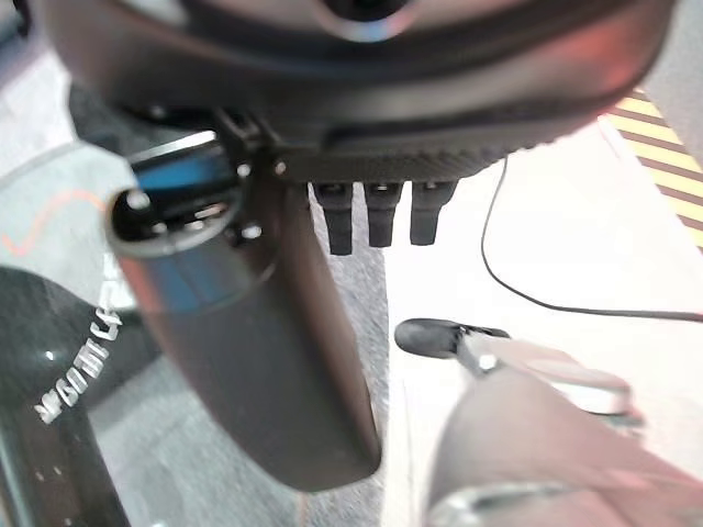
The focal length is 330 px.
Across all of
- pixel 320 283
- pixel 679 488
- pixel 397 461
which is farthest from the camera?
pixel 397 461

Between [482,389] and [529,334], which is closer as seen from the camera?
[482,389]

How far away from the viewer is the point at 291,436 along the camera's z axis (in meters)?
0.086

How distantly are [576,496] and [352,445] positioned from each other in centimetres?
9.3

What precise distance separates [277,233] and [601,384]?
311mm

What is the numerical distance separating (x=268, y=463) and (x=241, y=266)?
0.065 metres

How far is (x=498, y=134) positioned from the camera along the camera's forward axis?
54 millimetres

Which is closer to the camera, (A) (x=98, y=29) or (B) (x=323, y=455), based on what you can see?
(A) (x=98, y=29)

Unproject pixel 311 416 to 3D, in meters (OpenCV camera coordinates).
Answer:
(-0.010, 0.037, 0.085)

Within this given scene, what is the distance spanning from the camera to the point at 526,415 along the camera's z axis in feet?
0.472

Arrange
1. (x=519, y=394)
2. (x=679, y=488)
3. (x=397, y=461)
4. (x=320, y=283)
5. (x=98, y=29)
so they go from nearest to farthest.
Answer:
1. (x=98, y=29)
2. (x=320, y=283)
3. (x=679, y=488)
4. (x=519, y=394)
5. (x=397, y=461)

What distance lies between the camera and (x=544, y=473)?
0.105 m

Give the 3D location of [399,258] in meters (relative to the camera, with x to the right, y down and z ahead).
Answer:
(0.094, -0.028, 0.629)

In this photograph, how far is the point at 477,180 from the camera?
641 mm

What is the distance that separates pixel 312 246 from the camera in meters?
0.076

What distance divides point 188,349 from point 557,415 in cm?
19.4

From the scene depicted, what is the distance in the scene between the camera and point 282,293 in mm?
64

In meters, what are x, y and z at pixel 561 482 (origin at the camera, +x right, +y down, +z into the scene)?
(0.084, 0.083, 0.130)

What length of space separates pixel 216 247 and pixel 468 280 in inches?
23.17

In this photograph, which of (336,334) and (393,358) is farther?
(393,358)

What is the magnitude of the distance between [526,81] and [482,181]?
0.655 meters

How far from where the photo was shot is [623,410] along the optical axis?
260 millimetres

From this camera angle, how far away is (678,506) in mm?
109
